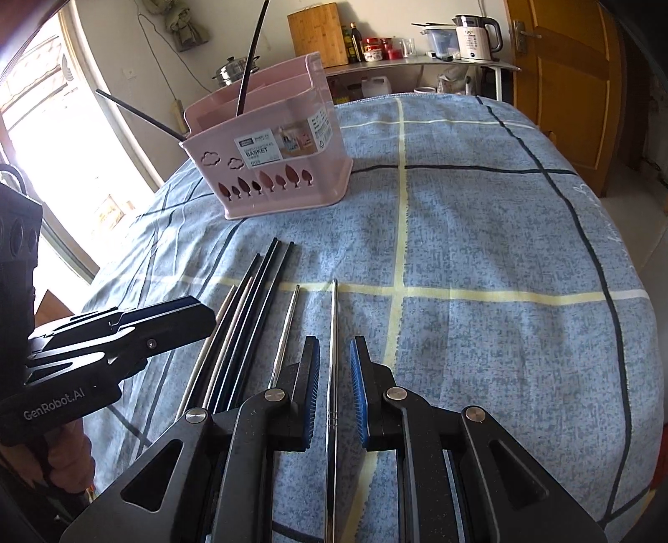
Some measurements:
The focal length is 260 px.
What's the range from the camera to the pink utensil basket near [272, 158]? A rough figure will do. Tell me briefly.
Depth: 21 centimeters.

What's the camera depth reading for the table near [501, 250]? A rough figure will do. Tell me briefly.
Looks like 15 centimeters.

Length of the straight line joining the table near [501, 250] and the pink utensil basket near [272, 158]? A rough figure will do. Answer in a sentence.
It comes to 20 centimeters.

